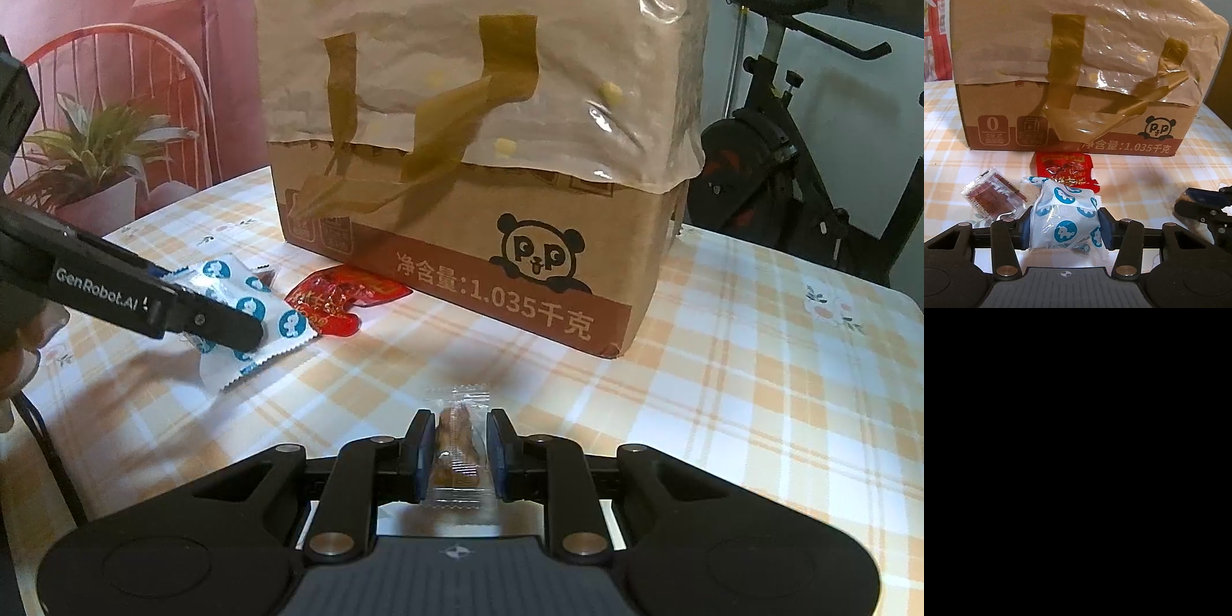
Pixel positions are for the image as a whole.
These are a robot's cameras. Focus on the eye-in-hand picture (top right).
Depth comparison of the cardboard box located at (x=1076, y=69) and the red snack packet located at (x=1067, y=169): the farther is the red snack packet.
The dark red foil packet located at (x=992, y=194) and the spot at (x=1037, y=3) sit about 19 centimeters from each other.
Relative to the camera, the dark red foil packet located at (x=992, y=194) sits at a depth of 19 centimeters.
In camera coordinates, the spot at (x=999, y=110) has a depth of 20 centimeters.
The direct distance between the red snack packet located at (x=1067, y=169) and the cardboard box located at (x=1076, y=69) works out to 11 centimeters.
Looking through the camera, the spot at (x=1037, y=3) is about 13 centimeters away.
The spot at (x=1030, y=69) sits 18 centimeters from the camera.
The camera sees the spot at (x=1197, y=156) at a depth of 30 centimeters.
